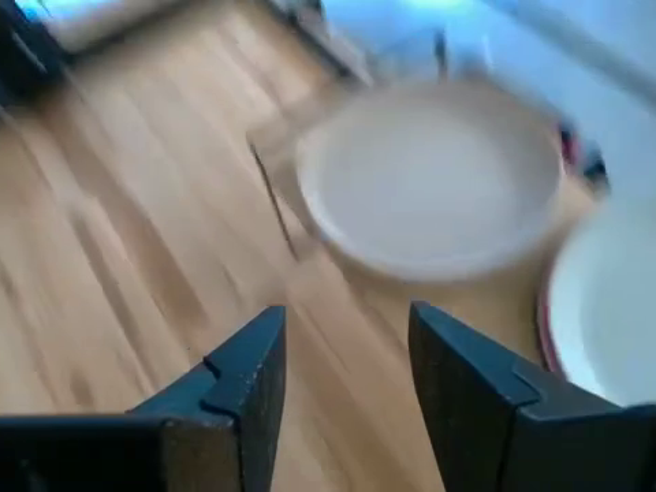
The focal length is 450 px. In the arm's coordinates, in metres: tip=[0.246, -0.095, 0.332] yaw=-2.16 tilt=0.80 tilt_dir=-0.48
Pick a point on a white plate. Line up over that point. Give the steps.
White plate: pixel (428, 163)
Spot straight below the gripper: (360, 420)
Offset right in the picture ≈ 0.062 m
Offset up in the picture ≈ 0.172 m
Picture right, in the arm's axes = (cos(yaw), sin(yaw)) = (cos(-2.16), sin(-2.16)) = (-0.556, -0.831)
Picture up, in the arm's axes = (-sin(yaw), cos(yaw)) = (0.831, -0.556)
Move = offset right × picture right + offset up × picture up = 0.062 × (-0.556, -0.831) + 0.172 × (0.831, -0.556) = (0.108, -0.147) m
Target = tip + move = (0.246, -0.095) + (0.108, -0.147) = (0.354, -0.242) m
Length of the move = √(0.108² + (-0.147)²) = 0.182 m
Lined up before the move (within 0.02 m)? 0.182 ≥ 0.02, so no
